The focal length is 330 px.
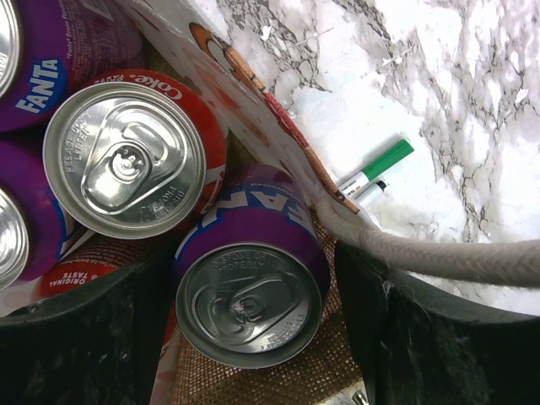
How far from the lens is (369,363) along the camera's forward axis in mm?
102

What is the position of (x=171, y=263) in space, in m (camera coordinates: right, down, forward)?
(-0.040, 0.024, 0.133)

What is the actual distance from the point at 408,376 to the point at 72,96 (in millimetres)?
122

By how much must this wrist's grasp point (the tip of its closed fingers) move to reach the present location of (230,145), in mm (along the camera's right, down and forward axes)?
(-21, -58, 78)

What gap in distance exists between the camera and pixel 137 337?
0.332ft

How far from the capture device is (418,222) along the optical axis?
282mm

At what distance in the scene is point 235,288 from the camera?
111 mm

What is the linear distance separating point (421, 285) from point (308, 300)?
0.125ft

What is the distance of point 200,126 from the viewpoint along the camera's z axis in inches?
4.61

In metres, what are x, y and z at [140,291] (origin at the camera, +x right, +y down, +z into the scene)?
(-0.041, 0.027, 0.103)

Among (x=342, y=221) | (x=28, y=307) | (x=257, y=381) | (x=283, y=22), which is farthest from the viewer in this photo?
(x=283, y=22)

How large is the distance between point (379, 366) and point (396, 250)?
3.7 cm

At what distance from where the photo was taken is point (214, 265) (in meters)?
0.11

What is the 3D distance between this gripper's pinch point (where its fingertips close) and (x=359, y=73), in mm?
150

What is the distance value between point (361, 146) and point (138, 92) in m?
0.18

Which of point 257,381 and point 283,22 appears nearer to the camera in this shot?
point 257,381

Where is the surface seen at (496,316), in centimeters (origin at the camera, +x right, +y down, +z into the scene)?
(4.1, 2.0, 5.9)

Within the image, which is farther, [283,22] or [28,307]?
[283,22]

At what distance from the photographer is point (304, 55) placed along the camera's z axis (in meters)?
0.22

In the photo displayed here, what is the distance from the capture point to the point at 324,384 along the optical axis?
0.376ft

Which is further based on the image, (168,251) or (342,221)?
(168,251)

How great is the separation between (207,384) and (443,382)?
106 mm

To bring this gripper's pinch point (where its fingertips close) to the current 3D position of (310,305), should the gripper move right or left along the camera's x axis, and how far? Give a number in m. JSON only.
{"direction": "right", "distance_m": 0.020}

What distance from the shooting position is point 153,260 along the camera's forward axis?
0.385 ft

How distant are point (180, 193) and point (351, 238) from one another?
62mm

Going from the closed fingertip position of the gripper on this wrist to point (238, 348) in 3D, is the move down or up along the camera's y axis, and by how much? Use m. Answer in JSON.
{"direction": "down", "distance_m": 0.033}

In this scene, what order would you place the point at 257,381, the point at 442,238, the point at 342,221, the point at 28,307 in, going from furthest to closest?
the point at 442,238, the point at 257,381, the point at 342,221, the point at 28,307
